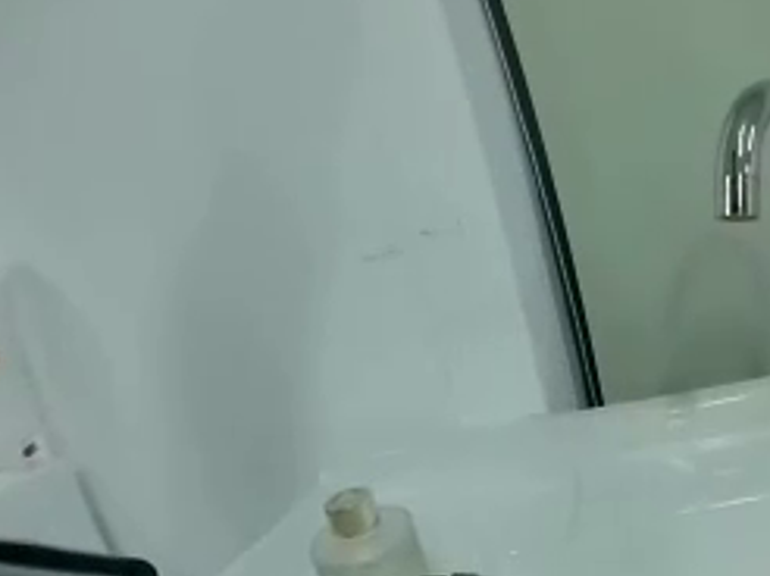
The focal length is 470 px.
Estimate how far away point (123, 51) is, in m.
0.555
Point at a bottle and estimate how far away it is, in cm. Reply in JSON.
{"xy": [370, 543], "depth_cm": 26.6}
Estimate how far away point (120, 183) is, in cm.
61.2
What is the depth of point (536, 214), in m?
0.583
